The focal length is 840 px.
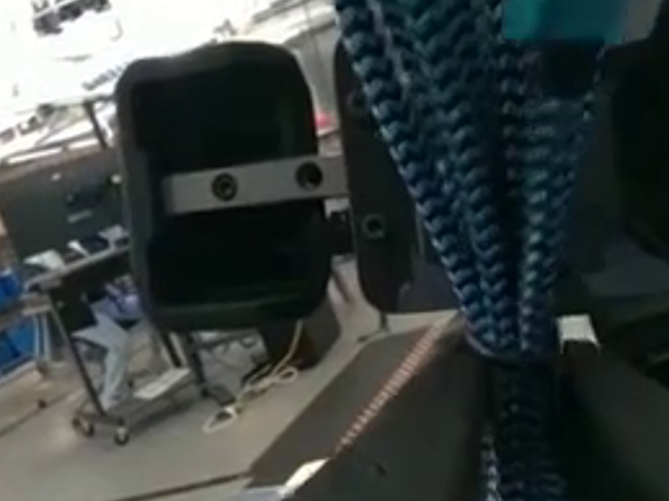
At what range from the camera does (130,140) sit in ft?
0.562

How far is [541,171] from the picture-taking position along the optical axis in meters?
0.091

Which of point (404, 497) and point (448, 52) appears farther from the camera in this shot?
point (448, 52)

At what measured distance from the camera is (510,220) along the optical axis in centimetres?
9.4

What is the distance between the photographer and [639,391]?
0.277 feet

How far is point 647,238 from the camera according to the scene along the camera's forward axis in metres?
0.130

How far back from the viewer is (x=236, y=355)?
4.139 m

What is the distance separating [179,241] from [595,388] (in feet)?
0.341

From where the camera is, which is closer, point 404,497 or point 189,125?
point 404,497

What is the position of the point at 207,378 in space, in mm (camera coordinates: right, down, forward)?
(-571, 594, 4034)

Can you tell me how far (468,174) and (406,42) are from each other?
0.016 meters

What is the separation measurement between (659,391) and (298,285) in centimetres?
9.6

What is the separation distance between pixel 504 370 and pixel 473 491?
0.022m

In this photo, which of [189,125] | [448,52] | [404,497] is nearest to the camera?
[404,497]

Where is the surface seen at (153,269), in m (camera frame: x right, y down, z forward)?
(-0.035, 0.004, 0.174)

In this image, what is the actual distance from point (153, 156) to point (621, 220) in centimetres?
9.1

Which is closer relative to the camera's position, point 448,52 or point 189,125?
point 448,52

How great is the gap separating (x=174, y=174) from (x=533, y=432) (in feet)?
0.318

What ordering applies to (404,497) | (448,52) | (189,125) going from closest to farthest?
(404,497) → (448,52) → (189,125)

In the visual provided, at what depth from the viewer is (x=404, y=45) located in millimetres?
88

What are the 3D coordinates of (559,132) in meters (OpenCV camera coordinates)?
(0.025, -0.013, 0.089)

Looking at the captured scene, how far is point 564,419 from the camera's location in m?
0.095

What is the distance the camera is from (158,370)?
13.737 feet
